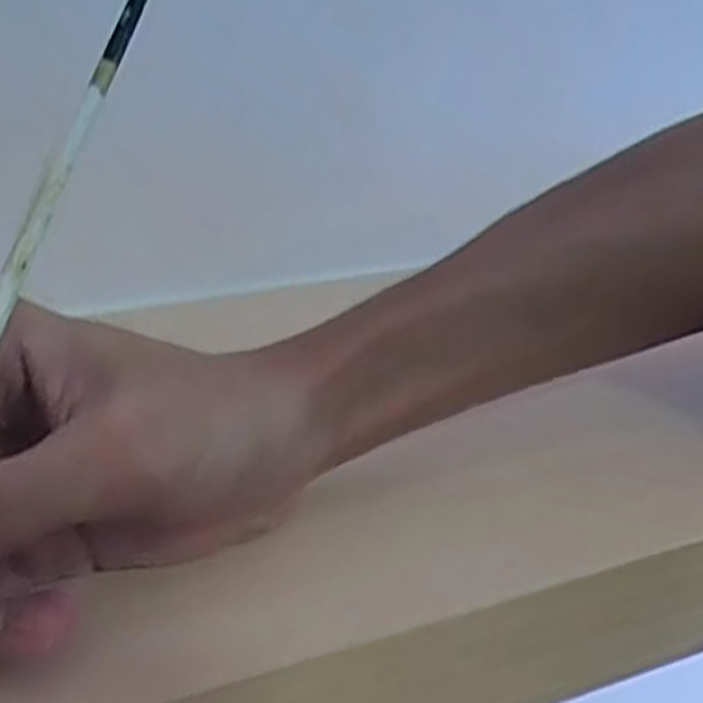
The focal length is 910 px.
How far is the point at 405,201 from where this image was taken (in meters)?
0.534

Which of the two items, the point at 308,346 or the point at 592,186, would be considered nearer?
the point at 308,346

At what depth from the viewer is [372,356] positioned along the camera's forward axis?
271mm

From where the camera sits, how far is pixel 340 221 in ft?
1.791

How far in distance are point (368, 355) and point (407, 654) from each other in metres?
0.090

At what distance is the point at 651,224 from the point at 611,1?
85 mm

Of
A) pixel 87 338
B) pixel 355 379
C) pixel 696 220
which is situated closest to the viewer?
pixel 87 338

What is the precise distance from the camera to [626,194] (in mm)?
305

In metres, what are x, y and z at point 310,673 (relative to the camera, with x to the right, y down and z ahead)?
(-0.010, 0.076, 0.209)

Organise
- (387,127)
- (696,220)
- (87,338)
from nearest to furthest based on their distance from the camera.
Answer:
(87,338)
(696,220)
(387,127)

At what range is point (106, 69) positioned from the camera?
0.235m

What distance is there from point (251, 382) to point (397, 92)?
0.790 ft

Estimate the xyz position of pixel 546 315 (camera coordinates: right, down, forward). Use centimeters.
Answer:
(6.4, -1.2, 30.1)

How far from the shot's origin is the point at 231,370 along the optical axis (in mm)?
239

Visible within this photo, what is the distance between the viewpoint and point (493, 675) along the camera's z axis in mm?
233

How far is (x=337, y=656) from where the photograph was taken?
211 mm

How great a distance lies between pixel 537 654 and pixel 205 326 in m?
0.327

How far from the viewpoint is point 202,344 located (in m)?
0.526

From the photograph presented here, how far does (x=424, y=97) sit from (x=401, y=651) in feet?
0.972

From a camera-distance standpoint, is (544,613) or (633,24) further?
(633,24)

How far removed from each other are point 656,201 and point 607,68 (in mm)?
120

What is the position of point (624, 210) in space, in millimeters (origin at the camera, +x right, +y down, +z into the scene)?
(88, -45, 300)

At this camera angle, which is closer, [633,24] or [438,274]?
[438,274]
